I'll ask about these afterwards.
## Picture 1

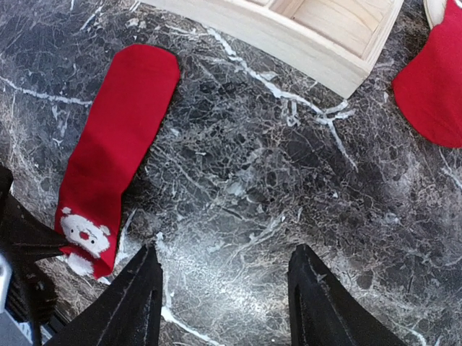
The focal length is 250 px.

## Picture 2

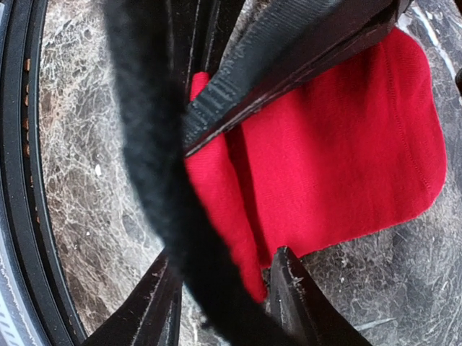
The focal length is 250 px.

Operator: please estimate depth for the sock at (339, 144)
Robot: 3.5 in
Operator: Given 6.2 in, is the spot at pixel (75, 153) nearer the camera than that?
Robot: yes
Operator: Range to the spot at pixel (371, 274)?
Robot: 3.8 in
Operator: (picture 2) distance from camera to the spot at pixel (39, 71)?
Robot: 4.4 in
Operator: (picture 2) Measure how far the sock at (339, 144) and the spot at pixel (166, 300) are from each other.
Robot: 3.2 in
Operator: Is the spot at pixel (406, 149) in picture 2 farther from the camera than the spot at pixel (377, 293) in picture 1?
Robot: no
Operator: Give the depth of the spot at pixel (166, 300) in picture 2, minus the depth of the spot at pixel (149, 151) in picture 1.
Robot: -5.6 in
